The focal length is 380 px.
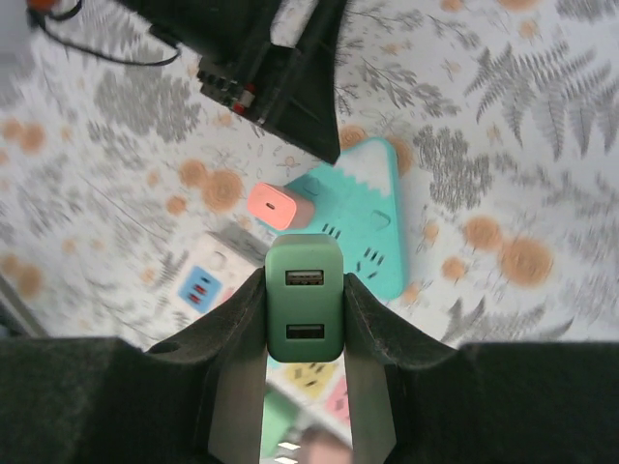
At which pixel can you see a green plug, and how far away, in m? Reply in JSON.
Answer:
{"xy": [305, 324], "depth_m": 0.124}

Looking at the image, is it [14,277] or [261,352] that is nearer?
[261,352]

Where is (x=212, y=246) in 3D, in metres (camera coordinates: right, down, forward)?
(-0.093, 0.015, 0.358)

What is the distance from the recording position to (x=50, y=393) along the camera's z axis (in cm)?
3.2

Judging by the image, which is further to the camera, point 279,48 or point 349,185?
point 349,185

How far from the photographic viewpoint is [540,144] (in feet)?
1.068

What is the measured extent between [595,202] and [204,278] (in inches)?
13.48

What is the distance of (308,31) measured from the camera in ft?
0.751

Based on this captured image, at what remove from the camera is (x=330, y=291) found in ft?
0.400

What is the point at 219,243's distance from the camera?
0.357 m

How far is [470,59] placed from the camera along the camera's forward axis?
0.351 m

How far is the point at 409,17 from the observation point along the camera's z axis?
0.372 m

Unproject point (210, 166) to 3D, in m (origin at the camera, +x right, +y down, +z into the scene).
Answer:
(-0.108, -0.068, 0.406)

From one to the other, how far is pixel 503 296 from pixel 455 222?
0.239ft

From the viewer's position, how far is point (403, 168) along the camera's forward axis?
0.353 metres

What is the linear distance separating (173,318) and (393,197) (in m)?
0.253

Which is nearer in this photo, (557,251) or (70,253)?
(557,251)

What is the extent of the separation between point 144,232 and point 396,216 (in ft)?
0.899
